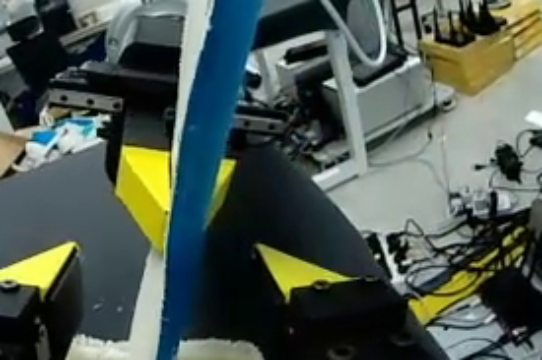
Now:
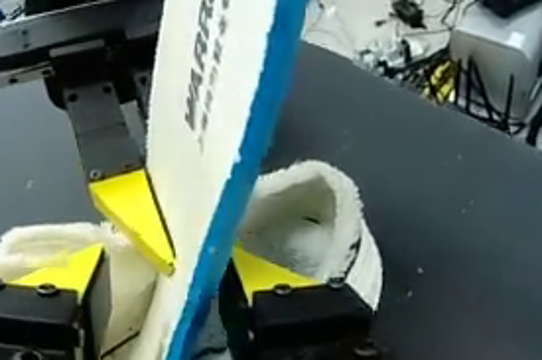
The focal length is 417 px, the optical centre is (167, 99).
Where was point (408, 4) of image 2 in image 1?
[511, 154]
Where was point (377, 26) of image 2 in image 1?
[475, 170]
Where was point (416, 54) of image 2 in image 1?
[503, 208]
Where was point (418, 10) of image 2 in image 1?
[518, 162]
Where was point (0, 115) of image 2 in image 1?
[80, 176]
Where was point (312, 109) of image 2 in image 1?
hidden
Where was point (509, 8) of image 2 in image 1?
out of view
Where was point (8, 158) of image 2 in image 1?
[69, 220]
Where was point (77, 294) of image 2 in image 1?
on the gripper
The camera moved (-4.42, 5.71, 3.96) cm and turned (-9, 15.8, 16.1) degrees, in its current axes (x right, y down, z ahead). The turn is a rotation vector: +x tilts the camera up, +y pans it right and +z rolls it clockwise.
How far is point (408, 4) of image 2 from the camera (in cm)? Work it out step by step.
In image 1: (511, 154)
Lens distortion: too large to triangulate
Depth ≈ 138.0 cm
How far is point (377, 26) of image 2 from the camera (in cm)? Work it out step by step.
In image 1: (475, 170)
Lens distortion: too large to triangulate
Depth ≈ 146.7 cm
